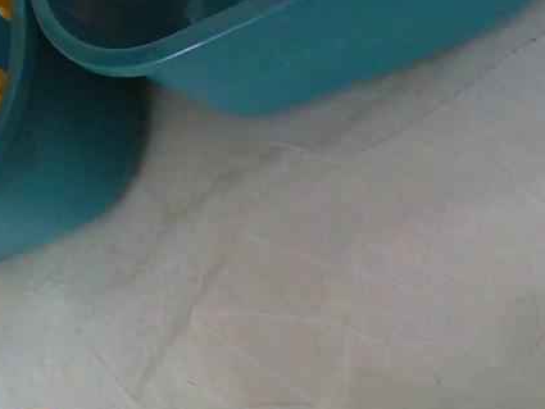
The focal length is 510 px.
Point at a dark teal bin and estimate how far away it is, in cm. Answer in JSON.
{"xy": [132, 5], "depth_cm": 17.6}
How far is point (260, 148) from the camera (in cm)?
18.3
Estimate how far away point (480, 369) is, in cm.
14.1
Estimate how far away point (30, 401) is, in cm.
21.3
